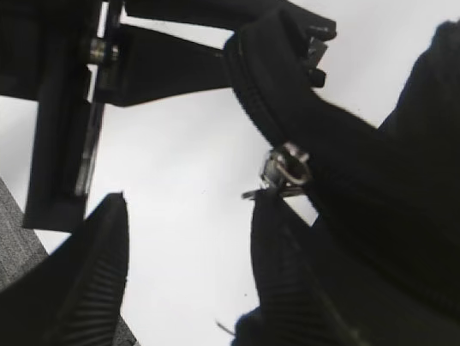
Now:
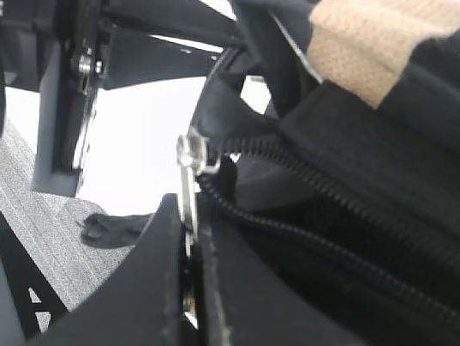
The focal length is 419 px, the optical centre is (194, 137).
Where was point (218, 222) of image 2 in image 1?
on the gripper
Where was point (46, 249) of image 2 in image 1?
out of view
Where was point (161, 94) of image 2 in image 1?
[190, 163]
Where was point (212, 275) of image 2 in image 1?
on the gripper
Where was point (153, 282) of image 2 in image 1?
on the gripper
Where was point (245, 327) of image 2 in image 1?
on the gripper
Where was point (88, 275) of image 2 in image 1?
out of view
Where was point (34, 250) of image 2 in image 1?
out of view
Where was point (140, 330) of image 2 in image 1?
on the gripper
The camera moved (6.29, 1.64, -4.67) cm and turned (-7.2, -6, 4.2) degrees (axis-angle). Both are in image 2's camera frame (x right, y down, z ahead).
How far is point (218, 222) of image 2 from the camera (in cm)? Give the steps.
Same point in image 1: it moves with the camera, so can't triangulate
Estimated depth ≈ 9.7 cm
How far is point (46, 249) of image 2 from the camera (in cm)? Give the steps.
Same point in image 1: out of view, so can't triangulate
Estimated depth ≈ 135.6 cm
